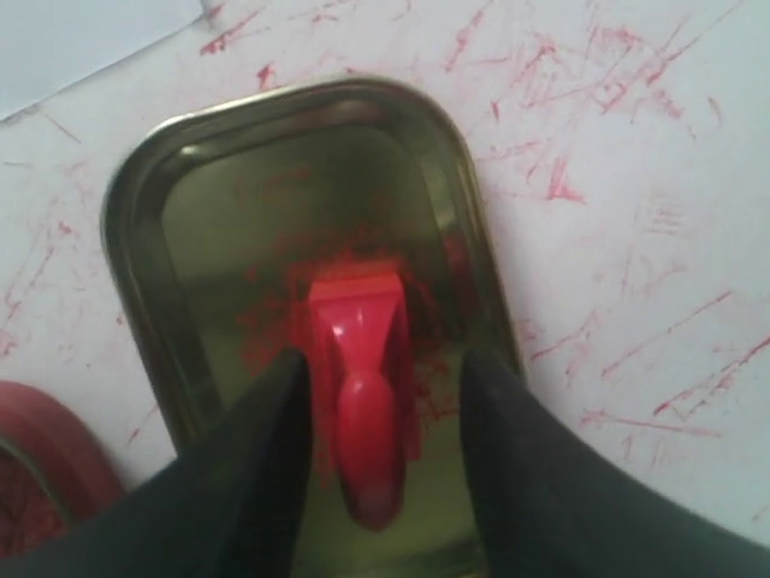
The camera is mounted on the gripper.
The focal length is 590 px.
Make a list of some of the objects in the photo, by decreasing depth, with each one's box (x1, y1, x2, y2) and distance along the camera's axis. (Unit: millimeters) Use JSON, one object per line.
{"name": "metal tray", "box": [102, 77, 517, 578], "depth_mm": 141}
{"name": "red bowl", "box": [0, 381, 124, 525], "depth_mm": 138}

